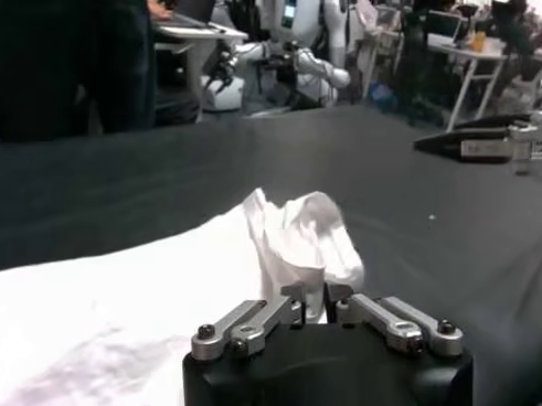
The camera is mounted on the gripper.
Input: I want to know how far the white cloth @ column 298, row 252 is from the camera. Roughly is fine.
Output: 25 cm
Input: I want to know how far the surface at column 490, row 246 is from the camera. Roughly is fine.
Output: 44 cm
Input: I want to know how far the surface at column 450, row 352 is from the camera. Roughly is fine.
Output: 15 cm
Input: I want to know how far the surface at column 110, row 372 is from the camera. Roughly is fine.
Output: 24 cm
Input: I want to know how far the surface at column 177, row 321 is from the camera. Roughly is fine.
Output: 28 cm
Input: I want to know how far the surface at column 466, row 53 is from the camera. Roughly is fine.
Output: 309 cm
